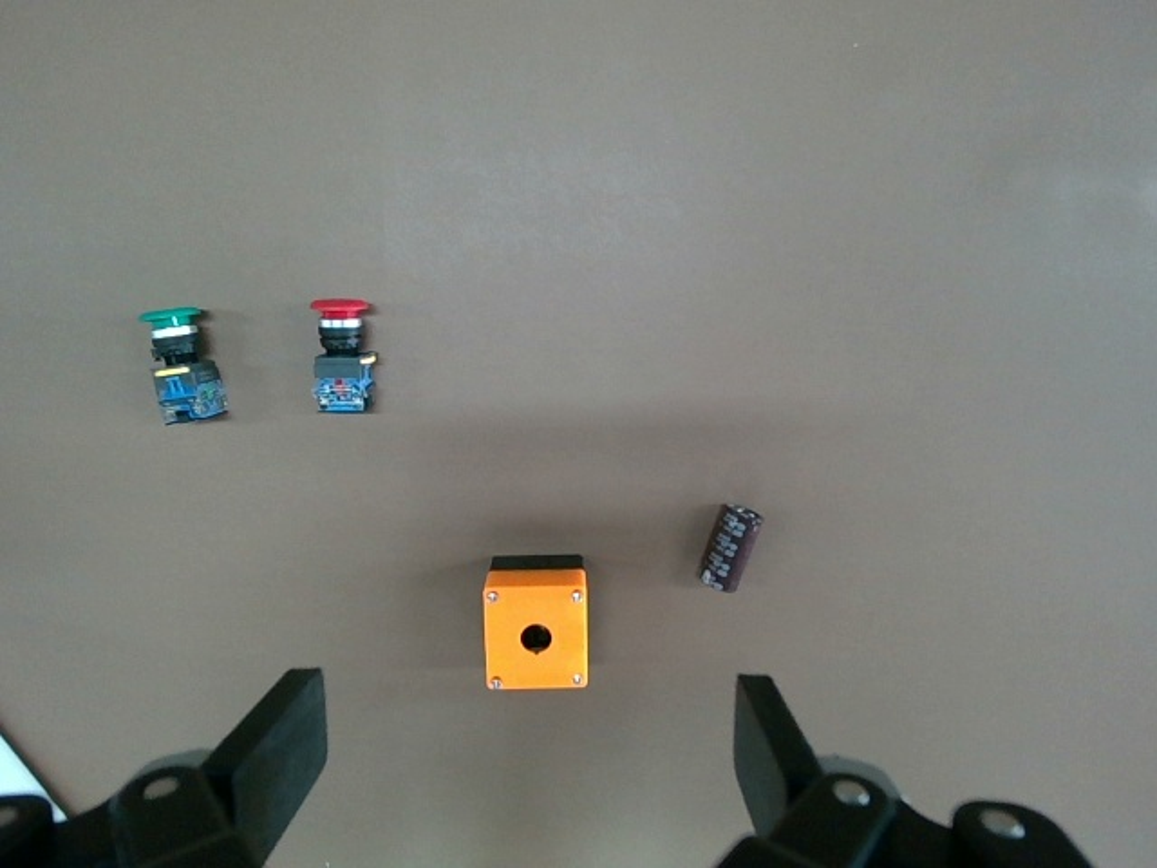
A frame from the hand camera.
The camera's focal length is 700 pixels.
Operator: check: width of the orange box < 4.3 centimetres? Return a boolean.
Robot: False
